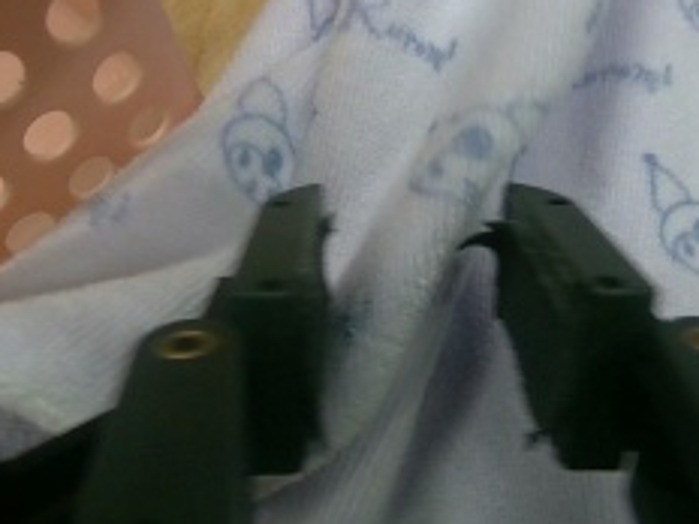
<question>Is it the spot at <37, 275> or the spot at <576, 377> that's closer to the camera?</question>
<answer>spot at <576, 377></answer>
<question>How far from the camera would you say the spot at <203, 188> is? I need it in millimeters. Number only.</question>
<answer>120</answer>
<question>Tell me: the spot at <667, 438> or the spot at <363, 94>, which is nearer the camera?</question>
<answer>spot at <667, 438></answer>
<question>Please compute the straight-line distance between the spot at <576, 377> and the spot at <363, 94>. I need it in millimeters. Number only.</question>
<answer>63</answer>
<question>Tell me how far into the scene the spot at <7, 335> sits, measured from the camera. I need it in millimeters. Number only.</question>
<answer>93</answer>
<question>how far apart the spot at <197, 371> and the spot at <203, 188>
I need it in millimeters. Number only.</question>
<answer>58</answer>
